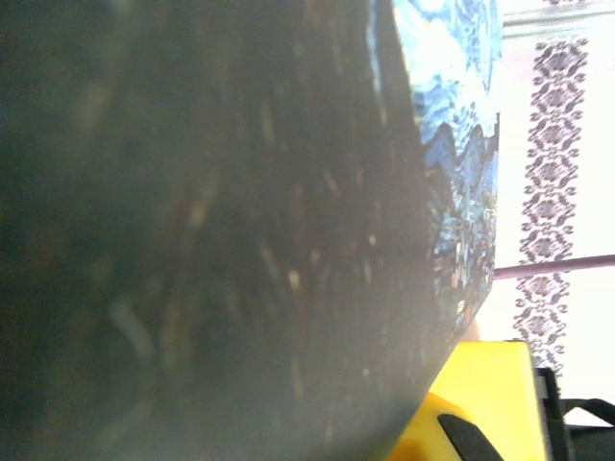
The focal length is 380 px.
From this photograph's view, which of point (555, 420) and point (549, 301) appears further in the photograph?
point (549, 301)

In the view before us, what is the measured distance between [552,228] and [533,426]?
0.586 m

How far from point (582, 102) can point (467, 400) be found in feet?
2.212

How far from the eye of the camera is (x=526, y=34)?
613mm

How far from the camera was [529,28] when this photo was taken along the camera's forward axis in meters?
0.607

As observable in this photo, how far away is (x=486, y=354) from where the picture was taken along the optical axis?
10.1 centimetres

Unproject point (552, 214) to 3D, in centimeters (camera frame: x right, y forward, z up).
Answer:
(38.7, 57.8, 2.9)

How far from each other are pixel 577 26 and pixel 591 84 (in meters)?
0.094

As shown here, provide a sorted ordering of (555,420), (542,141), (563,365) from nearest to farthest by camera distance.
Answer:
(555,420) < (563,365) < (542,141)

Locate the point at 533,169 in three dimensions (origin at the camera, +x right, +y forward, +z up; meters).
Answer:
(0.370, 0.595, 0.102)

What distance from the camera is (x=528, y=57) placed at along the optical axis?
0.616m

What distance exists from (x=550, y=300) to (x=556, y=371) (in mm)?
103

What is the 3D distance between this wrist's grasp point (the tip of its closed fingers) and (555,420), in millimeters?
127

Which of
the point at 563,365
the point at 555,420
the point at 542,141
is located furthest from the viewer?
the point at 542,141

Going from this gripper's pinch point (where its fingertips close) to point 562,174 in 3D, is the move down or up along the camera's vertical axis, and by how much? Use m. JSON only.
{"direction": "up", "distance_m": 0.126}

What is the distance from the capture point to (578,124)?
0.579 meters

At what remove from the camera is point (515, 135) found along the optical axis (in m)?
0.611

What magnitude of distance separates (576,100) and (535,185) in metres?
0.146

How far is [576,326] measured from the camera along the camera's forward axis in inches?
21.57

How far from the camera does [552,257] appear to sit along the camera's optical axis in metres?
0.570

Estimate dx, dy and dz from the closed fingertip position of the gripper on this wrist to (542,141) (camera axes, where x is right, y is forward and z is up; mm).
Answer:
(383, 501, 181)

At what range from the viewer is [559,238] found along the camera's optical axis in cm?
57.0

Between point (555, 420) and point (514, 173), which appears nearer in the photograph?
point (555, 420)

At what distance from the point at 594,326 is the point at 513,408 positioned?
0.585 meters

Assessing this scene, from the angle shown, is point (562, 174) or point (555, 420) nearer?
point (555, 420)

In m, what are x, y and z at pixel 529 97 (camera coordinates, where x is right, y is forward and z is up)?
(0.373, 0.609, 0.222)
